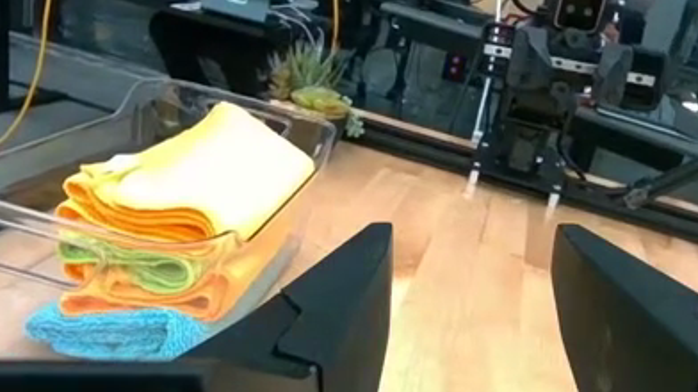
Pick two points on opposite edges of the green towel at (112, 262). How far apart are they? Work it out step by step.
True span ≈ 7.5 cm
Edges: (60, 251), (195, 281)
Apparent span = √((195 − 60)² + (281 − 251)²) = 138 px
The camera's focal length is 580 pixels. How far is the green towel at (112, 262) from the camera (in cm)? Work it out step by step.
Distance = focal length × true span ÷ apparent span = 580 × 7.5 ÷ 138 = 31.5 cm
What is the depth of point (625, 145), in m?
1.095
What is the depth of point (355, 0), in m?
2.984
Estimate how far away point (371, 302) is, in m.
0.073
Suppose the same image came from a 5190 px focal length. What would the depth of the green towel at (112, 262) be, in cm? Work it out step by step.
Distance = focal length × true span ÷ apparent span = 5190 × 7.5 ÷ 138 = 282.1 cm
